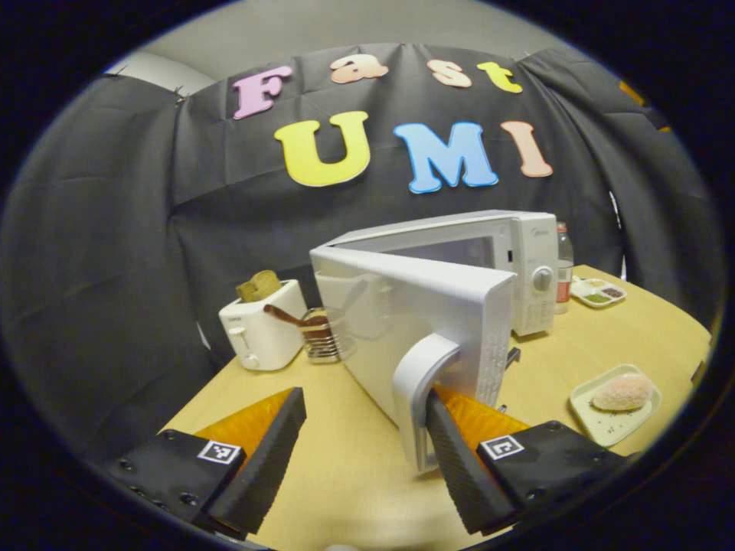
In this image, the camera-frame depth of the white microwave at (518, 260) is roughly 0.372 metres.
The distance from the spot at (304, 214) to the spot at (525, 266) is 0.679 metres.
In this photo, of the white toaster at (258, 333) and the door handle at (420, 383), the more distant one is the white toaster.
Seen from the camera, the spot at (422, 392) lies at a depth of 0.108 metres.
